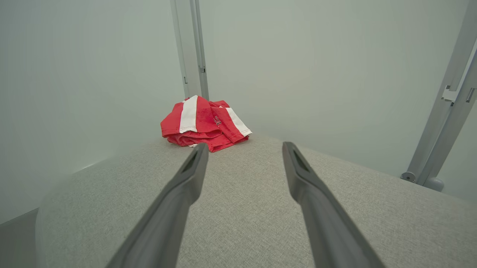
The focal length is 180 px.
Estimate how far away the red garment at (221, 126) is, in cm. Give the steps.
Actual span ≈ 22.6 cm
Edges: (167, 116), (251, 132)
Apparent span = √((251 − 167)² + (132 − 116)²) = 86 px
Depth = focal length × actual span ÷ apparent span = 180 × 22.6 ÷ 86 = 47.3 cm
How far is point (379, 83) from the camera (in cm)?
52.3
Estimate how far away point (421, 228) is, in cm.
22.9
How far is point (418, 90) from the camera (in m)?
0.469
